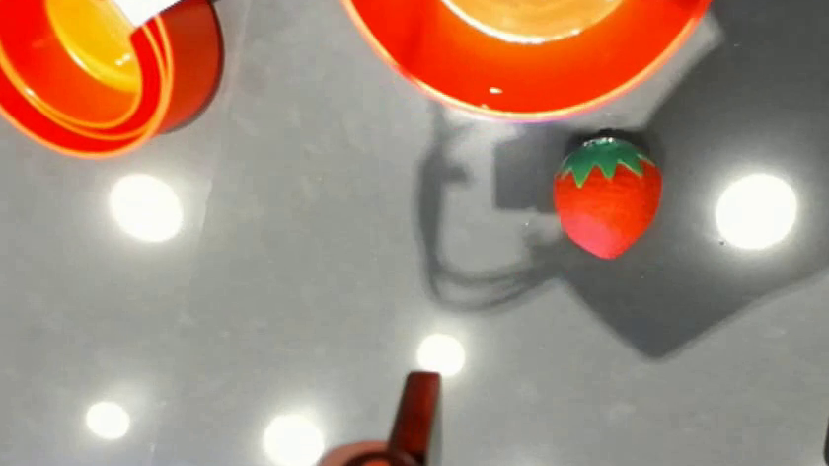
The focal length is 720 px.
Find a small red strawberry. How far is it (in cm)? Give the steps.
Position in the image: (608, 184)
Edge pixels: (566, 233), (645, 155)
Size in the image = √((645 - 566)² + (233 - 155)²) = 111 px
Real size ≈ 4.6 cm
Depth = focal length × real size / size in the image = 720 × 4.6 / 111 = 29.8 cm
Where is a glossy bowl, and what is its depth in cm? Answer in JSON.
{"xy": [37, 42], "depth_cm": 30.4}
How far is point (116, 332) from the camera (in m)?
0.406
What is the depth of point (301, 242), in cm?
36.4
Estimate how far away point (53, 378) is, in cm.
42.8
